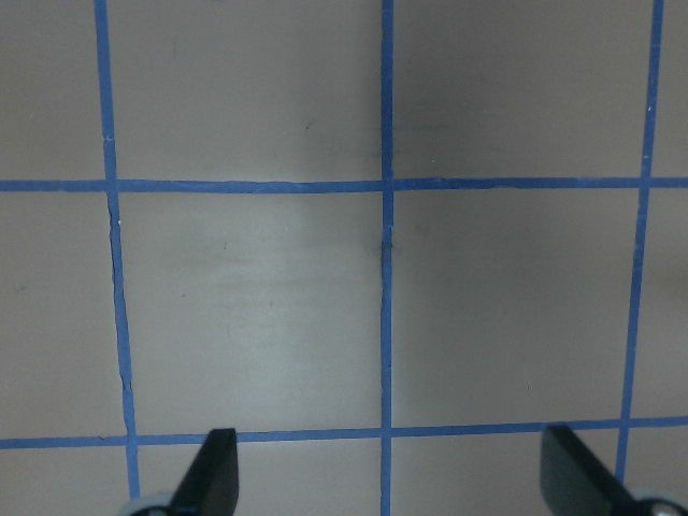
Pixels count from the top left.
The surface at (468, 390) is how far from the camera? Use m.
It's about 0.482 metres away.
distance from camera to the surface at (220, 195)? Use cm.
Approximately 44.1 centimetres.
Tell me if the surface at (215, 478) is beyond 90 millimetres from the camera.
yes
